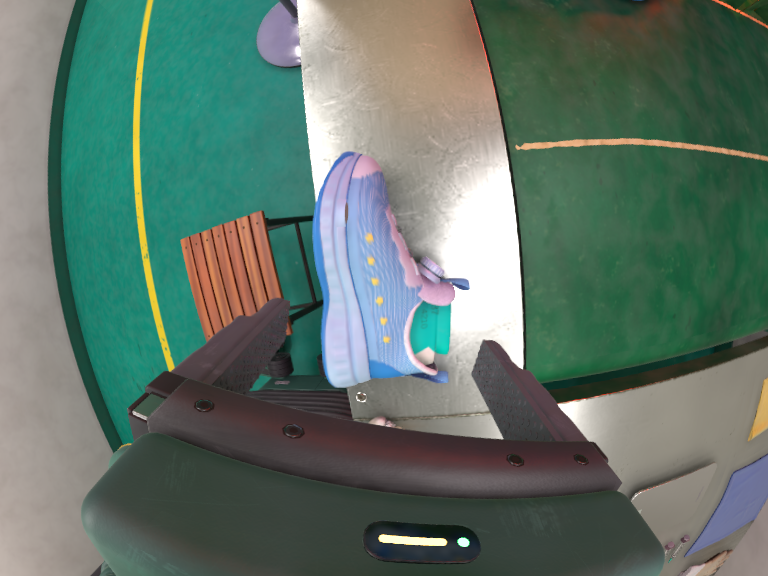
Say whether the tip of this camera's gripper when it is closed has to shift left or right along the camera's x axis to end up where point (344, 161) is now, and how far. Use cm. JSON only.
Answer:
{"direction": "left", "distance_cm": 3.7}

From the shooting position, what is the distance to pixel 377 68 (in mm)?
336

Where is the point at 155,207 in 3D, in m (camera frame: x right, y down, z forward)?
(-1.127, -0.397, 1.324)

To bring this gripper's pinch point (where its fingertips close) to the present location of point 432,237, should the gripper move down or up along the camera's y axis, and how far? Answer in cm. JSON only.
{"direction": "up", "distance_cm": 8.6}

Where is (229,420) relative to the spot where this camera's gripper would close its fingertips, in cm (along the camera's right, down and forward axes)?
(-3.2, -0.2, -12.4)

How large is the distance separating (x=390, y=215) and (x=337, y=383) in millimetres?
178

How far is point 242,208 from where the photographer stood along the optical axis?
1.25 metres

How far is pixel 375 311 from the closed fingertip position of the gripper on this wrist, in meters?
0.13

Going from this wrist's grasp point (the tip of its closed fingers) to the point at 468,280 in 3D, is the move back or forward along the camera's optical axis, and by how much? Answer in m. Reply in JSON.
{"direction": "forward", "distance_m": 0.165}

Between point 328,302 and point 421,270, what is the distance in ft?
0.32

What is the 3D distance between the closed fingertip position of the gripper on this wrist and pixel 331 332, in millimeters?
140

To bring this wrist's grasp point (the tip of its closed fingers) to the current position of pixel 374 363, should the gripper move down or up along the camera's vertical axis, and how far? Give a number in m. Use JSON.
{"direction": "down", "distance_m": 0.047}

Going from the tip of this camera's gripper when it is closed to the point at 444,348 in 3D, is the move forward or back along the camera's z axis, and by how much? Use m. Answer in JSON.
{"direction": "forward", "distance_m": 0.169}

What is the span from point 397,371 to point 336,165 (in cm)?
21.5

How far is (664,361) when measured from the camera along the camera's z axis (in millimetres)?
1068

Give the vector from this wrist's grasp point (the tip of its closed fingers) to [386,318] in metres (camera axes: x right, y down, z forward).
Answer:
(0.002, 0.000, 0.135)

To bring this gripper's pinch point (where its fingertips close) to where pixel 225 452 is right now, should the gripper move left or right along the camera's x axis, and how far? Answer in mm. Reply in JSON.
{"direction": "left", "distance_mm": 30}

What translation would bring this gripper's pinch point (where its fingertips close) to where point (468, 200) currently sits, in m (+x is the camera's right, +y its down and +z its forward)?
(0.094, -0.127, 0.168)

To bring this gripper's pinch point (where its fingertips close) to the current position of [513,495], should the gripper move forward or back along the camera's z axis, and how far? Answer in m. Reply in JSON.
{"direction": "back", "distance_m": 0.128}

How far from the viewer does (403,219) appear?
1.207ft
